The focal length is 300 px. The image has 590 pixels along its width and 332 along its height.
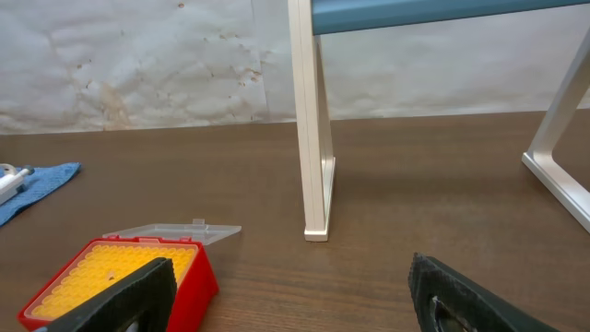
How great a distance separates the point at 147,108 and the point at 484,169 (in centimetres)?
68.9

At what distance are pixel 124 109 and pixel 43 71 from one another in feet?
0.690

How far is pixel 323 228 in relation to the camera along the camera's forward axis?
34.0cm

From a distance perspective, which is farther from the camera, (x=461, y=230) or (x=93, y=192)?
(x=93, y=192)

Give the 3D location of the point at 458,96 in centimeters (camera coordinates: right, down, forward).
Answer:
(30.9, -13.3, 56.2)

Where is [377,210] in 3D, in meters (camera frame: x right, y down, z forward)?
(0.105, 0.054, 0.376)

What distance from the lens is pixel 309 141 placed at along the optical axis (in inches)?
12.20

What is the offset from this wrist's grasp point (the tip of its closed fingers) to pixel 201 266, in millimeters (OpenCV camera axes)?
(-83, 59, 173)

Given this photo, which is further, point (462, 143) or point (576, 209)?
point (462, 143)

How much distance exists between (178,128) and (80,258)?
0.463 metres

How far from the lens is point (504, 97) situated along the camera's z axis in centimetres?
54.6

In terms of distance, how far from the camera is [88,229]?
423 mm

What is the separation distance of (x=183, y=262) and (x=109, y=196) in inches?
12.06

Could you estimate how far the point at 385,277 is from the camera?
0.293 m

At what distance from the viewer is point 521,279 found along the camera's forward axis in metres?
0.270

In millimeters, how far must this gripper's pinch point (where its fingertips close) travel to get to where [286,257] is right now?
242

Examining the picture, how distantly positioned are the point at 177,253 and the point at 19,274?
0.246m

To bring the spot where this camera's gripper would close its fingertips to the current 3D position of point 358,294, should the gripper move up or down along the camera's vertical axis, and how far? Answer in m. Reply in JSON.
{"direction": "down", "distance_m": 0.088}

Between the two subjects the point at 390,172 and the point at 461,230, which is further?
the point at 390,172

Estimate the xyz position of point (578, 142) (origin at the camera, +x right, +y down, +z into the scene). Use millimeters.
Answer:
(420, -37, 442)

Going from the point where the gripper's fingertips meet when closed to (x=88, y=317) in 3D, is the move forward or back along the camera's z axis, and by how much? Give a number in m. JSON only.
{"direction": "back", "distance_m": 0.037}

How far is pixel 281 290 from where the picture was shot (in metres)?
0.296

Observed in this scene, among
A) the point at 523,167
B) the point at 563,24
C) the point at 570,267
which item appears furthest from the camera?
the point at 563,24

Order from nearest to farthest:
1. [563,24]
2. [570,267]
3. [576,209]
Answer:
[570,267], [576,209], [563,24]

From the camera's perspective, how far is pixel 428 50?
1.759 feet

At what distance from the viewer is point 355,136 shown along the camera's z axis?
0.552 metres

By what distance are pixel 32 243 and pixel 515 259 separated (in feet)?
1.921
